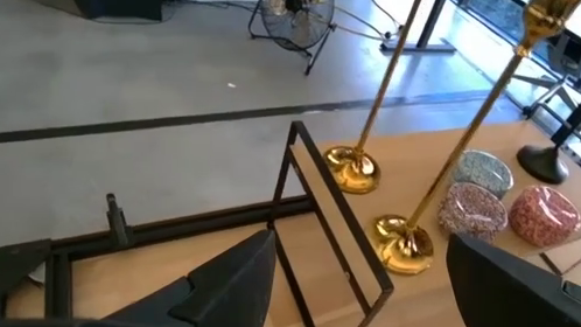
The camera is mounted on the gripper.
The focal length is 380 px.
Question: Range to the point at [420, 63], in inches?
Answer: 113.2 in.

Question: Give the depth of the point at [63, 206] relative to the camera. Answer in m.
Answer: 1.476 m.

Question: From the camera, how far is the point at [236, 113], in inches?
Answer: 80.3 in.

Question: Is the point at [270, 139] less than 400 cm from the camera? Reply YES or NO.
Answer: YES.

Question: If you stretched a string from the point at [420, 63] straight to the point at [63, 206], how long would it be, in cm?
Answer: 250.1 cm.

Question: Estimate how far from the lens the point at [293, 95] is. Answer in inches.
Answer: 89.0 in.

